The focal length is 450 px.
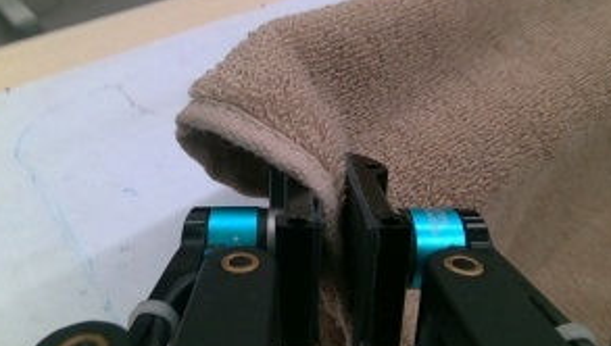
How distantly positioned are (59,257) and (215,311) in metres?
0.173

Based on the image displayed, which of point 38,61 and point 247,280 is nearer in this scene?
point 247,280

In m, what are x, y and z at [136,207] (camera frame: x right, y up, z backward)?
(-0.086, -0.017, -0.223)

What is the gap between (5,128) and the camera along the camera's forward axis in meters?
0.247

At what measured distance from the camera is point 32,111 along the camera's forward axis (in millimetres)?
258

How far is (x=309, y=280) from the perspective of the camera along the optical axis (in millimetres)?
83

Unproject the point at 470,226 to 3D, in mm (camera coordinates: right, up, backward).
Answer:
(31, -10, -87)

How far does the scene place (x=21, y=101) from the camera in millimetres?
263

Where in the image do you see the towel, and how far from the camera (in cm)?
(505, 99), 16.5 cm

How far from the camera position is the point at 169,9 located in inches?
14.43

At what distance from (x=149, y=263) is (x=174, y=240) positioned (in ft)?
0.053

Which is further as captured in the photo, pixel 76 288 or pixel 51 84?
pixel 51 84

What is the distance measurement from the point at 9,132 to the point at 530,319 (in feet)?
0.896

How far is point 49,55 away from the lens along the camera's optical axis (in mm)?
303

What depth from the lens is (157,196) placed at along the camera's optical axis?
9.02 inches

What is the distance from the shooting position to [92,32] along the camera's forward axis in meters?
0.327

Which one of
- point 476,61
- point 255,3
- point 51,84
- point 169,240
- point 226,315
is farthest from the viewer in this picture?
point 255,3
